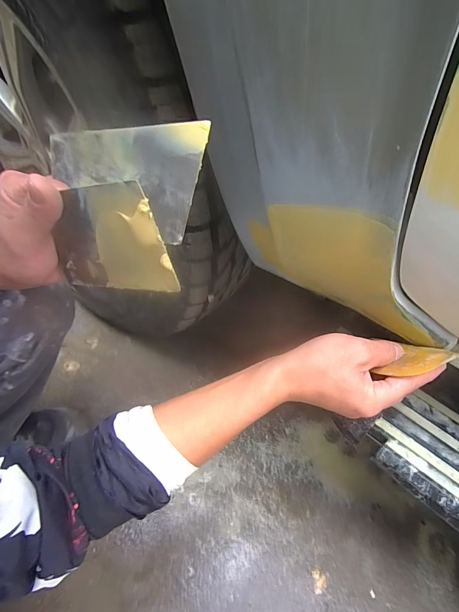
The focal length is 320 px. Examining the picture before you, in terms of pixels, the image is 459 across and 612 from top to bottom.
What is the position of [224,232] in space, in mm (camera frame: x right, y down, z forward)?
(-3, -92, 464)

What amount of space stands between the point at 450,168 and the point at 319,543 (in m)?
0.56

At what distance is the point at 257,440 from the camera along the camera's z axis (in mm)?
609

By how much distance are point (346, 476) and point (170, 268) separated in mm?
558

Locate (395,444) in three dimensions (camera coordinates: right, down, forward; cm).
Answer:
(17.0, 14.4, 29.8)

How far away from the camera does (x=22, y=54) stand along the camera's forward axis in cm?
50.0

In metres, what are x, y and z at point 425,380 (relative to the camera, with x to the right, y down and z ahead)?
(0.167, 0.066, 0.255)

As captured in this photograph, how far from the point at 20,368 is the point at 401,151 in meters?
0.43

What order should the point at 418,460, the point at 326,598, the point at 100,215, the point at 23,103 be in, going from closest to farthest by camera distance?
the point at 100,215 < the point at 418,460 < the point at 326,598 < the point at 23,103

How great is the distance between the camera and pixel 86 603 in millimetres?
431

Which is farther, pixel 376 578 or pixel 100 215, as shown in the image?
pixel 376 578

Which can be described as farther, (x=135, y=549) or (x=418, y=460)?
(x=135, y=549)

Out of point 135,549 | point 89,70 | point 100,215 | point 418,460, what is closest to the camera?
point 100,215

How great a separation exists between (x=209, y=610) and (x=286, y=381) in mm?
431

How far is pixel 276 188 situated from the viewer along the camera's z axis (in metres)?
0.26

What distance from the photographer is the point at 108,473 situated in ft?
0.81

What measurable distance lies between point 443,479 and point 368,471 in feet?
1.13

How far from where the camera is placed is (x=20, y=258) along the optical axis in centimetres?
25.0

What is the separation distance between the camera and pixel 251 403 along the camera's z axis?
25.9cm

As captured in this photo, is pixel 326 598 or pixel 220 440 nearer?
pixel 220 440

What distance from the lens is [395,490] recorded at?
1.789ft

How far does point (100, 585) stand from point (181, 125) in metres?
0.60

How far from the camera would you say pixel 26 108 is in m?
0.58
